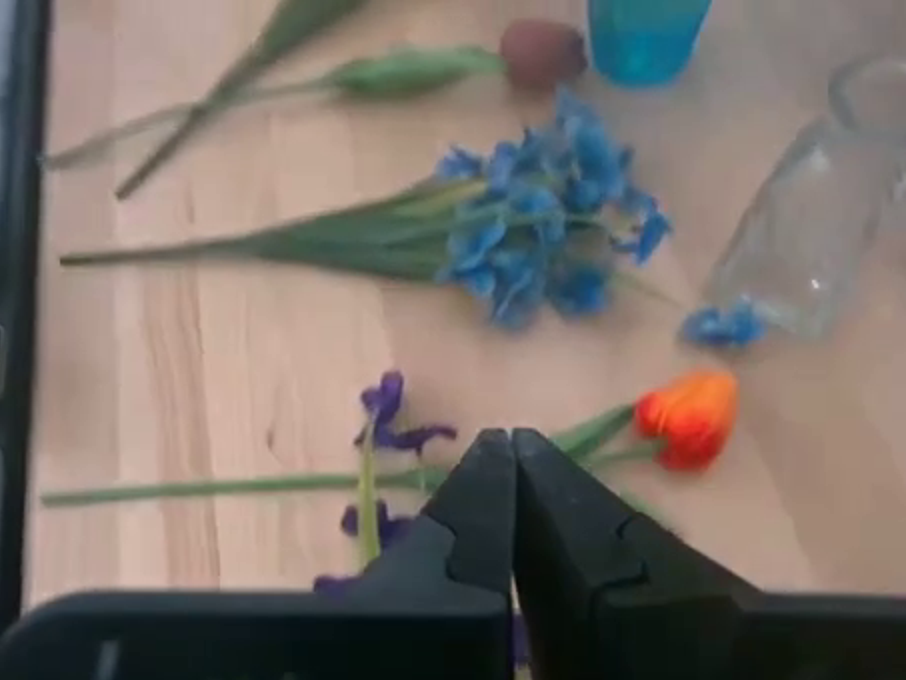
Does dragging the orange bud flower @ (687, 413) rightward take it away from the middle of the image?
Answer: yes
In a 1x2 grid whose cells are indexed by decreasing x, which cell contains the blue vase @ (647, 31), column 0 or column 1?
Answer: column 0
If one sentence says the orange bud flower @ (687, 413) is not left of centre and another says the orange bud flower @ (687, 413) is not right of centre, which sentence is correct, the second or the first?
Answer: the first
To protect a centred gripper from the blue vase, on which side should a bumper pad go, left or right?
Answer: right
